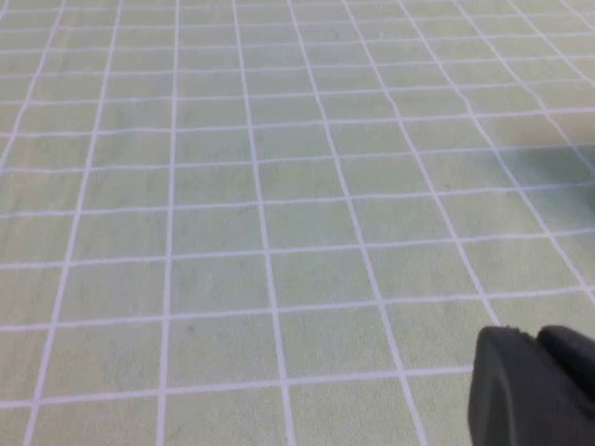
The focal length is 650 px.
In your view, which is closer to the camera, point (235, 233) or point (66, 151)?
point (235, 233)

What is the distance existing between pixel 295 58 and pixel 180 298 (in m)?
0.27

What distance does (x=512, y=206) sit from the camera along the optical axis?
369 mm

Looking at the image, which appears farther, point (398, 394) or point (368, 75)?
point (368, 75)

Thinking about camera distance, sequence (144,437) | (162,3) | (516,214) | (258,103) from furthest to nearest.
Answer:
(162,3) > (258,103) > (516,214) > (144,437)

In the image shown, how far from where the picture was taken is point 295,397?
0.26 m

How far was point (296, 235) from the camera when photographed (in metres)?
0.34

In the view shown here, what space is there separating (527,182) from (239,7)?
0.33 m

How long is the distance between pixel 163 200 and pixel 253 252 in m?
0.07

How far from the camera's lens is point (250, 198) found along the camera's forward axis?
1.213 ft

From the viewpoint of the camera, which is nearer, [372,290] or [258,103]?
[372,290]

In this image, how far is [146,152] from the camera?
0.41m

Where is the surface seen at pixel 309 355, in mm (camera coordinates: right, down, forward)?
(5, 58, 282)

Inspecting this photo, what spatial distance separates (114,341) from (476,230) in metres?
0.19

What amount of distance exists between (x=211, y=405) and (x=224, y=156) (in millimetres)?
183

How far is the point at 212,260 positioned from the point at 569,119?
0.27 m

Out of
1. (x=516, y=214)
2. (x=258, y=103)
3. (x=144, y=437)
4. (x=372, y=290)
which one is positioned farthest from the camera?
(x=258, y=103)

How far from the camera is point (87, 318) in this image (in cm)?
29.5

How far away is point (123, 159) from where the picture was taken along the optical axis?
0.40m

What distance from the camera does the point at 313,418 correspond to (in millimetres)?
257

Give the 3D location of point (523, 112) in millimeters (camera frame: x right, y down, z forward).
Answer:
(152, -75, 452)

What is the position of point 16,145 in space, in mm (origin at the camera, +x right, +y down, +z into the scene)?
(-175, -48, 406)

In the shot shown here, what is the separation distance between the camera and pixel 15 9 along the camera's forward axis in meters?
0.57
